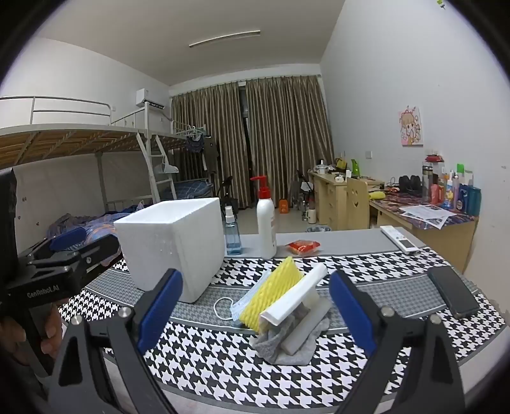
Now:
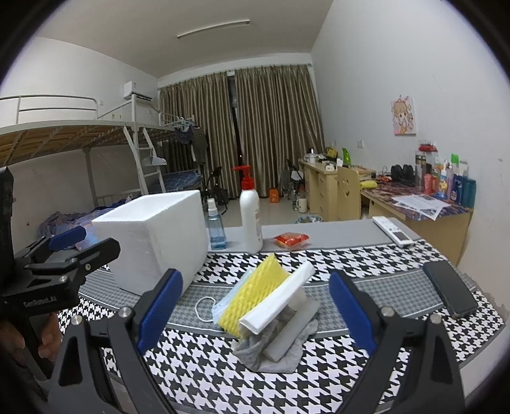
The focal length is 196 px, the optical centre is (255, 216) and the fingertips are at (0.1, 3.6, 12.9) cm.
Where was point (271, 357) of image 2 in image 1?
[287, 350]
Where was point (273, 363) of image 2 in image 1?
[289, 356]
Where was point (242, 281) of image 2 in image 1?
[259, 282]
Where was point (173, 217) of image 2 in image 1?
[196, 221]
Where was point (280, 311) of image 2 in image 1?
[296, 307]
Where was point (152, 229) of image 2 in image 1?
[177, 232]
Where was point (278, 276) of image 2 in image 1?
[294, 276]
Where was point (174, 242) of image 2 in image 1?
[195, 245]
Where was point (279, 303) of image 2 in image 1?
[295, 299]
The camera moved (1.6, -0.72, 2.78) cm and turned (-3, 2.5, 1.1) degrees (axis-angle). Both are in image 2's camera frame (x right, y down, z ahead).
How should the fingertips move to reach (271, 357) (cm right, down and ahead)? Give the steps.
Same point in image 1: (287, 350)
Lens distortion: too large to triangulate
Depth by eye ≈ 18.3 cm
Right of the camera ≈ 1.9 cm
Down from the camera ≈ 16.3 cm
From the fingertips = (right, down, depth) − fingertips = (1.9, 16.3, 18.3) − (0.1, 3.6, 12.9) = (1.8, 12.7, 5.4) cm
Is that point where the fingertips would close? no
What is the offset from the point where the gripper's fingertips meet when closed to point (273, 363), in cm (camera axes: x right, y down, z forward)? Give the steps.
Same point in image 1: (289, 356)
Lens distortion: too large to triangulate
Depth by eye ≈ 18.1 cm
Right of the camera ≈ 2.1 cm
Down from the camera ≈ 17.2 cm
From the fingertips = (right, down, depth) − fingertips = (2.1, 17.2, 18.1) − (0.1, 3.6, 12.9) = (2.0, 13.6, 5.2) cm
Is that point where the fingertips would close? no
